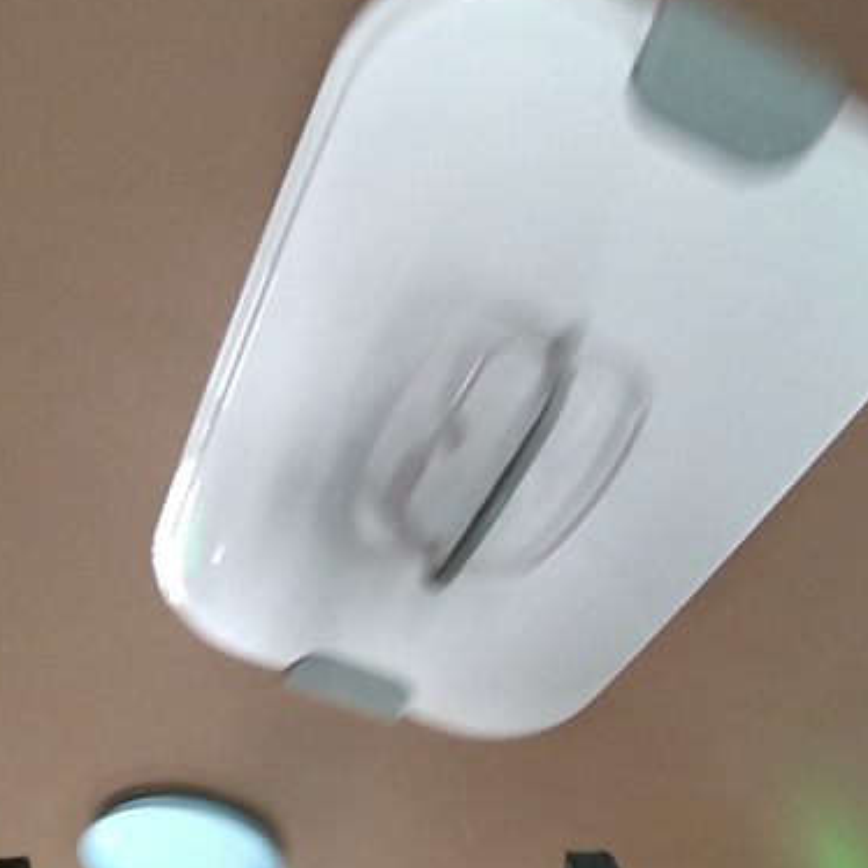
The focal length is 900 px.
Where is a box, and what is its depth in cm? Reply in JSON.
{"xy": [704, 333], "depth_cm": 33.3}
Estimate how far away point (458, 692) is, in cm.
46.4
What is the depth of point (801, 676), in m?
0.655
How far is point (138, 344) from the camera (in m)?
0.525
